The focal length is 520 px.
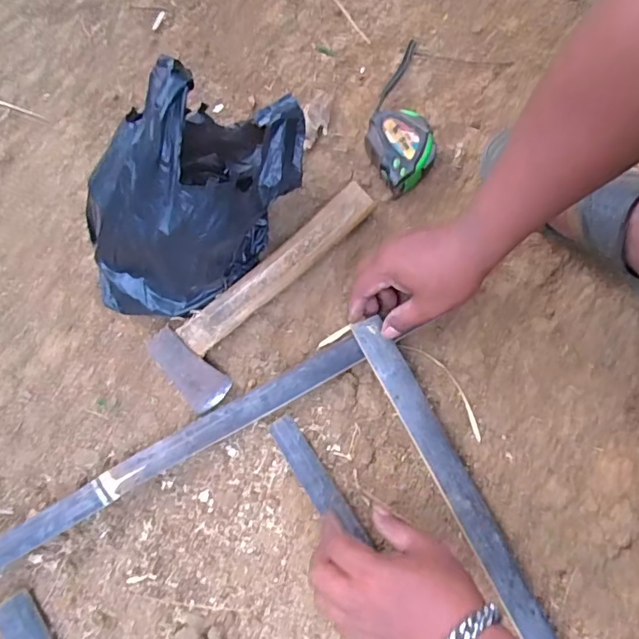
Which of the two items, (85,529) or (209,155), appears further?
(209,155)

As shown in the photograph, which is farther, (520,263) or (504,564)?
(520,263)

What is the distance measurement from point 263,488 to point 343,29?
20.72 inches

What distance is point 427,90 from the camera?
585mm

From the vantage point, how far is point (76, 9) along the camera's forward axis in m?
0.62

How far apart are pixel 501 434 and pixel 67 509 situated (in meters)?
0.41

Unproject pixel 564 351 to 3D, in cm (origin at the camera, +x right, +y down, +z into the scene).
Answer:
(24.4, 3.2, 51.4)

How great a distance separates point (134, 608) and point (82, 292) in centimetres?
31.2

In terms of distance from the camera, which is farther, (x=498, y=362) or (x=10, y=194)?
(x=10, y=194)

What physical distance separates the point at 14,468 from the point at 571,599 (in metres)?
0.54

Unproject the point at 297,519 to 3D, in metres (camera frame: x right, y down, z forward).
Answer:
(-0.021, 0.189, 0.489)

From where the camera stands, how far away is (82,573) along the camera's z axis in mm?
480

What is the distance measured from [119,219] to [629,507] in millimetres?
534

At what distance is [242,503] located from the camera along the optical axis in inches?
19.43

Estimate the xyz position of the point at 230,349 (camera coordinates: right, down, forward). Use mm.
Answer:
(-91, 31, 527)

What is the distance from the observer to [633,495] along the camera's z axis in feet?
1.60

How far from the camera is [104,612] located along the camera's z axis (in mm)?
472

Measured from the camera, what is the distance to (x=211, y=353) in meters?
0.52

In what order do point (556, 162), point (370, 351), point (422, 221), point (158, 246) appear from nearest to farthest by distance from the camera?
point (556, 162)
point (158, 246)
point (370, 351)
point (422, 221)

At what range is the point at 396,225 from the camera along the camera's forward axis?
55.0cm

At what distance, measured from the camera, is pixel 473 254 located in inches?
16.67

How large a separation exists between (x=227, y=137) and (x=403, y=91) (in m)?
0.21

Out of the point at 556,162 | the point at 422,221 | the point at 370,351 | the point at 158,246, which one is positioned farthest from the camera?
the point at 422,221
